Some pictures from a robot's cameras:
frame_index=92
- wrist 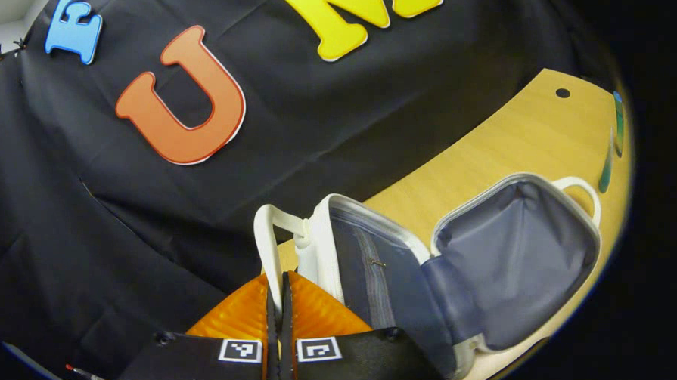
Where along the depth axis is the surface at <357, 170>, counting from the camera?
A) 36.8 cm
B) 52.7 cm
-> B
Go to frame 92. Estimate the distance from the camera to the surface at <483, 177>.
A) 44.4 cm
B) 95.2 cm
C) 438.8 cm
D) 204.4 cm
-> A
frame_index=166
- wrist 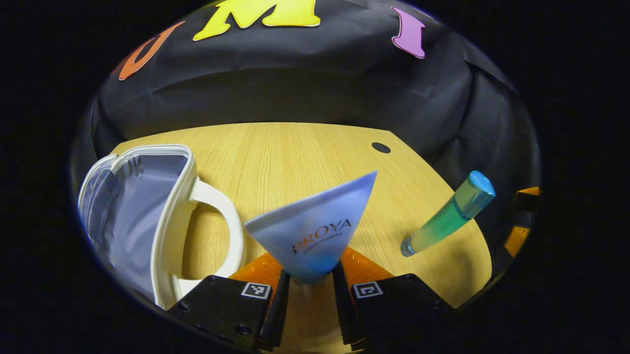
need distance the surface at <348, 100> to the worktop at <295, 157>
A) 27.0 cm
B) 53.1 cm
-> A
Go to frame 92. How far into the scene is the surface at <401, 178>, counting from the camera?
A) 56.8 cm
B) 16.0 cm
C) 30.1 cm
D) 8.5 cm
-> A
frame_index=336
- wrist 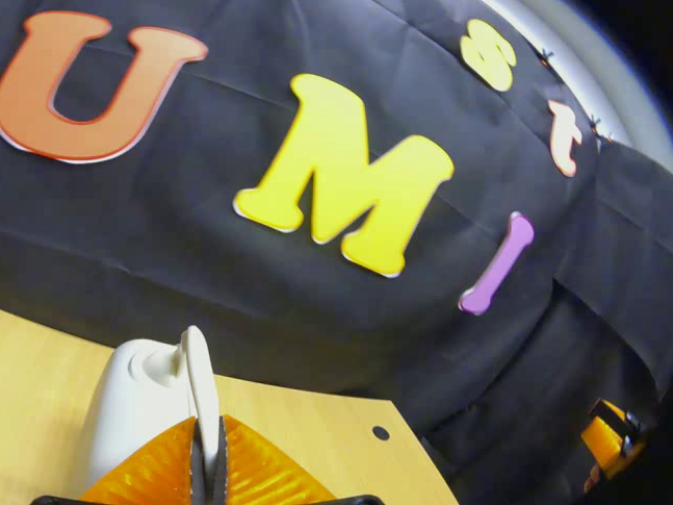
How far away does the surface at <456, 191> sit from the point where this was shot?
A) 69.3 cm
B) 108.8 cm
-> A
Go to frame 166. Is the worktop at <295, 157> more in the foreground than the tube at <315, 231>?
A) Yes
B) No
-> B
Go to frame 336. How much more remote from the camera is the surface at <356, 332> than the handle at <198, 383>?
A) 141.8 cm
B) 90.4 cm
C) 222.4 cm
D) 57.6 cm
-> D
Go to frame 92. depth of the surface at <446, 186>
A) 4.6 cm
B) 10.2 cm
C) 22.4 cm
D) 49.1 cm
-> D
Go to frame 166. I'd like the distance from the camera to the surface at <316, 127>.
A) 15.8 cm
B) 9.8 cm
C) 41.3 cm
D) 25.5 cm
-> C
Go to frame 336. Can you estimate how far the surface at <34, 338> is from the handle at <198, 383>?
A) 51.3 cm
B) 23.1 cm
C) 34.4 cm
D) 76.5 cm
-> A
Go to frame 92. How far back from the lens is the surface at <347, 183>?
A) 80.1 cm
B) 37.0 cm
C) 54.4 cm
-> C
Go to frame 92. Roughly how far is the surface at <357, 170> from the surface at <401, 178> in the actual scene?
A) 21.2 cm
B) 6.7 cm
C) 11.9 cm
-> C
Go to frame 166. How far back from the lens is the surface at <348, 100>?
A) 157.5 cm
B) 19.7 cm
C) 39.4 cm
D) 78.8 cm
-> C
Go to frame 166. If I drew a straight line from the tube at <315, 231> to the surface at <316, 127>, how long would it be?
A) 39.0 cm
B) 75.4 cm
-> A
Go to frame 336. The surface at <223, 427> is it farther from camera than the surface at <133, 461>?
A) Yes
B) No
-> A
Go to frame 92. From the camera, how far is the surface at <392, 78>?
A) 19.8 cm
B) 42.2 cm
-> B
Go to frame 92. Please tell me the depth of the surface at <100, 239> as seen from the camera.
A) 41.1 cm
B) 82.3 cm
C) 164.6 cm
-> A
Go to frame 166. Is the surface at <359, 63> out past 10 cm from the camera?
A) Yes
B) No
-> A
